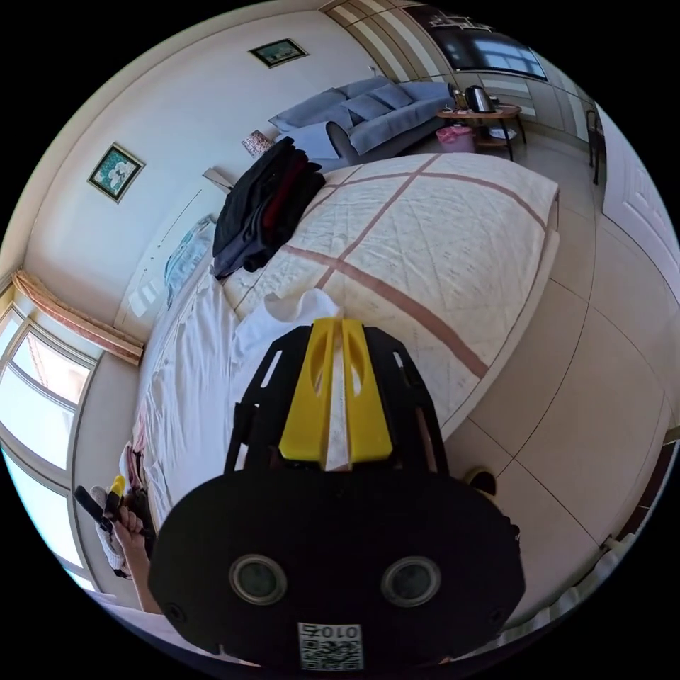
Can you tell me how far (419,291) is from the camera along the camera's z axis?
170 millimetres

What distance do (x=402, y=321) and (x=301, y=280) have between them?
0.547 feet

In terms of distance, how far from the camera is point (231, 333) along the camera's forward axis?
0.341 meters

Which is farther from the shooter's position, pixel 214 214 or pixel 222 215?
pixel 214 214

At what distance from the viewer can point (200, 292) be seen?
25.92 inches

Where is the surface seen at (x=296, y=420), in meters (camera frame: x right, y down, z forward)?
(-0.016, 0.027, 0.069)

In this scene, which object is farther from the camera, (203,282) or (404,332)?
(203,282)

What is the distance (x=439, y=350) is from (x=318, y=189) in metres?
0.501

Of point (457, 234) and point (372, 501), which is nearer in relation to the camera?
point (372, 501)

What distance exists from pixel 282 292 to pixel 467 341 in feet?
0.836

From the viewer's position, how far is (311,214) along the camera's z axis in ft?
1.187

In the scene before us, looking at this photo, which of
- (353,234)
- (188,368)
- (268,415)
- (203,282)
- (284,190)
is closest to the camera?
(268,415)

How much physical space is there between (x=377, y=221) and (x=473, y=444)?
70.5 centimetres

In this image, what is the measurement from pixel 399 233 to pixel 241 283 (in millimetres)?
394

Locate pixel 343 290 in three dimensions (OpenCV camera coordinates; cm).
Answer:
(0.3, -6.2, 21.5)

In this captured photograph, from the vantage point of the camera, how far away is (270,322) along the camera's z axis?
219mm

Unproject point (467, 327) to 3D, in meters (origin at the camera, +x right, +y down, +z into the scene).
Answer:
(0.113, -0.017, 0.155)

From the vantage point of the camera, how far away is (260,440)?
62 mm

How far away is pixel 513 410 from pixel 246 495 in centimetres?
78.2

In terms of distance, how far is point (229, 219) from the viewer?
0.408m

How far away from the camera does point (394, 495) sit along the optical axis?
4.4 centimetres

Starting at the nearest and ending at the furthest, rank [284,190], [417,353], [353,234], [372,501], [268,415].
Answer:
[372,501]
[268,415]
[417,353]
[353,234]
[284,190]

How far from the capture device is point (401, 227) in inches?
7.91
